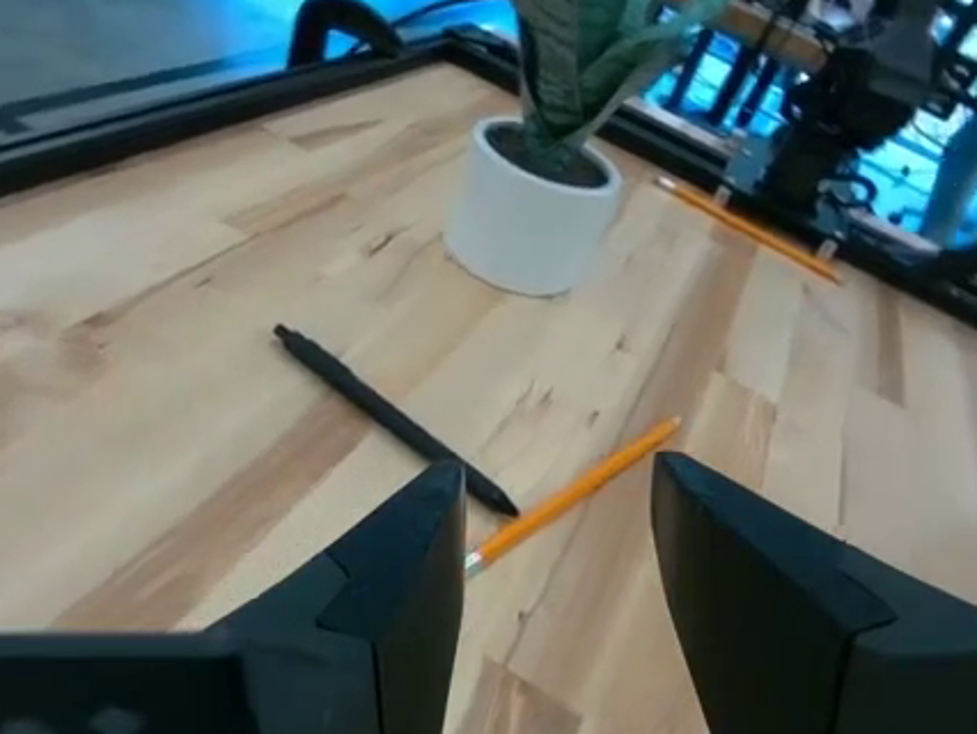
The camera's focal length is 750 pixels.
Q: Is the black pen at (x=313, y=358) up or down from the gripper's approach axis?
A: down
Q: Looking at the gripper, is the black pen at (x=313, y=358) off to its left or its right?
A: left
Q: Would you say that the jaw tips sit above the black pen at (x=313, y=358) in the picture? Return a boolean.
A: false
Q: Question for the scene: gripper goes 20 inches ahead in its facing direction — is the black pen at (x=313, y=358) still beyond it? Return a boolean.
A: false
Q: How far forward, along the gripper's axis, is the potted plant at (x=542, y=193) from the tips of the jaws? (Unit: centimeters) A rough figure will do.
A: roughly 33 centimeters
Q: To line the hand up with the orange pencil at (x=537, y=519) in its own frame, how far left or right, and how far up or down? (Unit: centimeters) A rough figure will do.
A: right: 1 centimeter, down: 12 centimeters
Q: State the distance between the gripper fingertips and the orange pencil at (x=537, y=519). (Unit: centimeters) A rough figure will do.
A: roughly 22 centimeters
